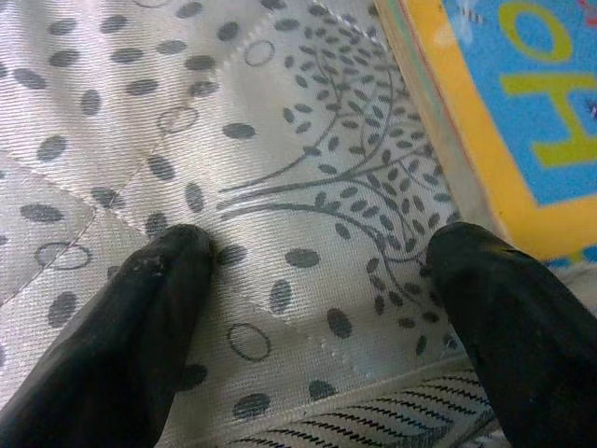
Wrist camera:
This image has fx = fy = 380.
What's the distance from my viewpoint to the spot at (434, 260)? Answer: Depth: 9.2 centimetres.
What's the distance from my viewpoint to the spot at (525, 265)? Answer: Depth: 6.9 centimetres.
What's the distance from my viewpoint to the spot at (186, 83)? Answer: Depth: 11.4 centimetres.
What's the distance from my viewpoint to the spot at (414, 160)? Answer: Depth: 11.9 centimetres.
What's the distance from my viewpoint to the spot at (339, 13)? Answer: Depth: 13.3 centimetres.
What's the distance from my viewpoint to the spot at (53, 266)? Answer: Depth: 9.4 centimetres.
